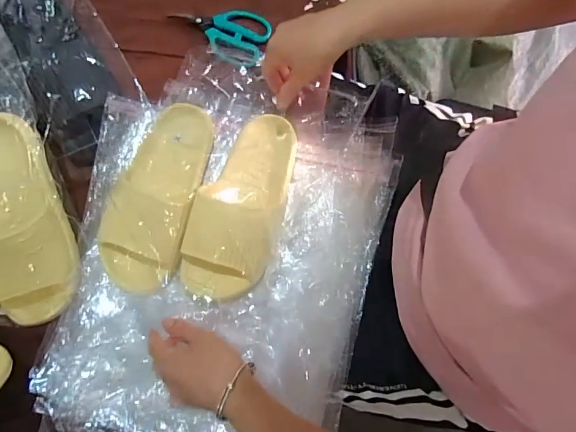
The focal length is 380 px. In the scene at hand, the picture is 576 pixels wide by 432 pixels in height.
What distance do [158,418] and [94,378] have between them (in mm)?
89

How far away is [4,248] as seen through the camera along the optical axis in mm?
410

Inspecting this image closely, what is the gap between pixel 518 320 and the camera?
0.222m

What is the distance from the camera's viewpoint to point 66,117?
0.477m

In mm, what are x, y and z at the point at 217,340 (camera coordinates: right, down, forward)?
(-68, 120, 364)

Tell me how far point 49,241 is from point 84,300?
3.27 inches

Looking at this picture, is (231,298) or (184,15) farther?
(184,15)

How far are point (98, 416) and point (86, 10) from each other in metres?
0.530

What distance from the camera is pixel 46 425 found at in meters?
0.425

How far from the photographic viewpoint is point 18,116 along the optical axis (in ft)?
1.443

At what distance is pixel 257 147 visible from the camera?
1.623 ft

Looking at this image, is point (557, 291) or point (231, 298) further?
point (231, 298)

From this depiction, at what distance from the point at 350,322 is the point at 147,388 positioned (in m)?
0.252

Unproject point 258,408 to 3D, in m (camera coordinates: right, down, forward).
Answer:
(-0.025, 0.158, 0.312)

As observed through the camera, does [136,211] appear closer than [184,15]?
Yes

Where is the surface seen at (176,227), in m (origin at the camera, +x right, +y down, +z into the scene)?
(-0.128, 0.013, 0.428)

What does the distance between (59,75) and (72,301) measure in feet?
0.944

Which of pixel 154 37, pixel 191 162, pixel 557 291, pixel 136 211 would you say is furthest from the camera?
pixel 154 37

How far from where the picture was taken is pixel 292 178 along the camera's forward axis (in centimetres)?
49.0

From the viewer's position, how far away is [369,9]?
365 mm

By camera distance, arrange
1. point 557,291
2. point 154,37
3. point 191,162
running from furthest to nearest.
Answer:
1. point 154,37
2. point 191,162
3. point 557,291

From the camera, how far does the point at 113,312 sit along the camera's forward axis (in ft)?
1.484

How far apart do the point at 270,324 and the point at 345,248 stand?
128 mm
